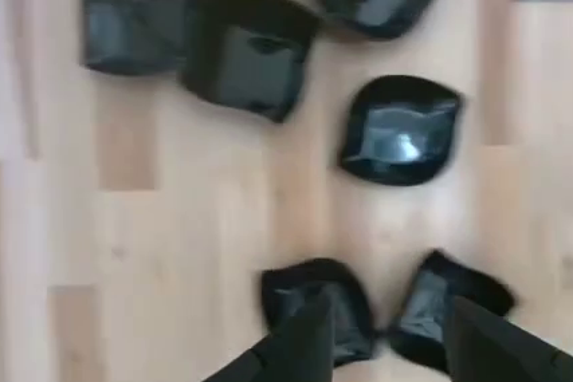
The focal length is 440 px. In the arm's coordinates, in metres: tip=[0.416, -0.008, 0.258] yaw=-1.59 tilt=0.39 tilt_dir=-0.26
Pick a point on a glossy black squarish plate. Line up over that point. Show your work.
Glossy black squarish plate: at (405, 109)
Where the gripper would land: (331, 266)
Error right in the image ≈ 0.057 m
Error up in the image ≈ 0.124 m
Image right, in the arm's axes = (cos(yaw), sin(yaw)) = (cos(-1.59), sin(-1.59)) = (-0.019, -1.000)
Image up, in the arm's axes = (-sin(yaw), cos(yaw)) = (1.000, -0.019)
Move = error right * image right + error up * image up = 0.057 * (-0.019, -1.000) + 0.124 * (1.000, -0.019) = (0.123, -0.059) m
Target = tip + move = (0.416, -0.008) + (0.123, -0.059) = (0.539, -0.067) m
Length of the move = sqrt(0.123^2 + (-0.059)^2) = 0.136 m
Already lined up (within 0.02 m)? 0.136 >= 0.02, so no
